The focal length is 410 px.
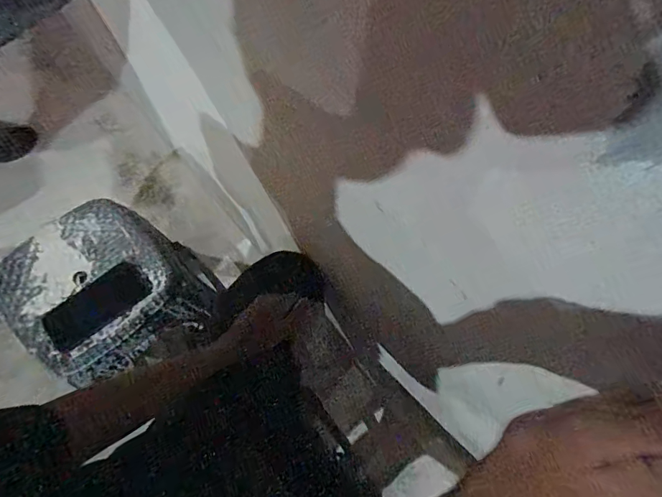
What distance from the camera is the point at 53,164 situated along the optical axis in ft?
4.323

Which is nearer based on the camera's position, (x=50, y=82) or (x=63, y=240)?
(x=63, y=240)

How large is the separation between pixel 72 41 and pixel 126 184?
1.420ft

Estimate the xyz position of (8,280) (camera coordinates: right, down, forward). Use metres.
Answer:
(-0.562, 0.056, 0.720)

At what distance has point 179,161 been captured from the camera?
4.458ft

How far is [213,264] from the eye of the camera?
1.200m

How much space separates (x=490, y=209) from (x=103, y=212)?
74.5cm

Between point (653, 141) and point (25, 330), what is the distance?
85.1 centimetres

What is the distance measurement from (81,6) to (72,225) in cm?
75.3

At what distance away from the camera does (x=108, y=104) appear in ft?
4.417

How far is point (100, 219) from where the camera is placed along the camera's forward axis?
776mm

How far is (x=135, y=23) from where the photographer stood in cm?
130.0

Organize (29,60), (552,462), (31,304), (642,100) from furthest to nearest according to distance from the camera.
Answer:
(29,60)
(31,304)
(552,462)
(642,100)

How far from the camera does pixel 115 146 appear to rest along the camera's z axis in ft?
4.458

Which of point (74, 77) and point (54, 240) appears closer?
point (54, 240)

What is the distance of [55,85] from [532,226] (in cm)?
151.6

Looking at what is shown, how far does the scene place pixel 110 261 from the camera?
746mm

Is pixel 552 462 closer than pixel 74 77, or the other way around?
pixel 552 462

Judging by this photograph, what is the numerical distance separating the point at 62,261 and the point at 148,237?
0.150 m

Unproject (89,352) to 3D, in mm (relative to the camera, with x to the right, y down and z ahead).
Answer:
(-402, 173, 688)

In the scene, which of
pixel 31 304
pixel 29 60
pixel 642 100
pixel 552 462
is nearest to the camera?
pixel 642 100

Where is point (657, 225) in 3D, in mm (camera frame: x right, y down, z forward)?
(138, -10, 175)

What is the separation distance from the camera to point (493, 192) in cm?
24.6
